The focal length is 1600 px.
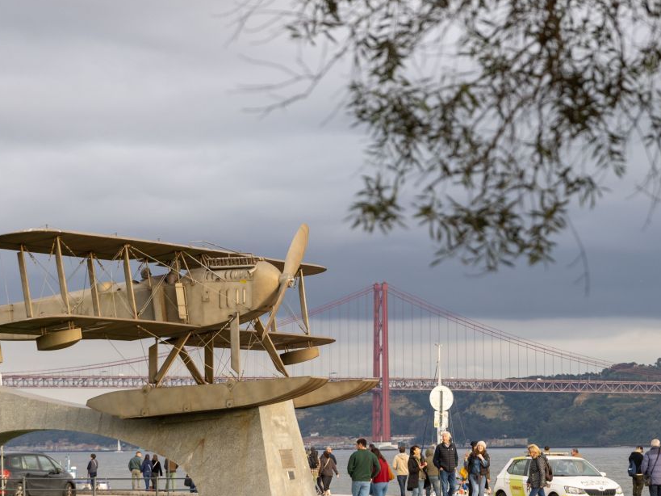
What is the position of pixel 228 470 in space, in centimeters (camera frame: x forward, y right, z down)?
(2909, -180, 395)

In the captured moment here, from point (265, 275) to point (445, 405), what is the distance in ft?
42.9

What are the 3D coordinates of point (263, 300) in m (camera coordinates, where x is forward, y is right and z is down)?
(29.42, -1.20, 0.94)

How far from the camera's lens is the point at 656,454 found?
102 feet

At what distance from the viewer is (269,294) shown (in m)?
29.4

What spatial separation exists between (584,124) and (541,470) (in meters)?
24.8

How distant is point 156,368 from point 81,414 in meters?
1.61

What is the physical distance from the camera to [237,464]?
2902cm

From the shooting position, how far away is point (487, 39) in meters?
6.82

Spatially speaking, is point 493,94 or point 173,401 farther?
point 173,401

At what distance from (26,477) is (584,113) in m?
38.7

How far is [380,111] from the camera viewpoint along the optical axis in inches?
272

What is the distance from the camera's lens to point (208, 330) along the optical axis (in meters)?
30.0

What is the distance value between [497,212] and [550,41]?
80 cm

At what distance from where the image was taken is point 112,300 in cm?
2986

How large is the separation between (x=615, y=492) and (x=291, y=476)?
6841mm

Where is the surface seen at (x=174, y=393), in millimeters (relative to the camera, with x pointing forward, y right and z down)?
(28508, -2686, 2529)

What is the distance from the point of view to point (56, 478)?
44.2m

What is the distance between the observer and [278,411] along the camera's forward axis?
29152 millimetres
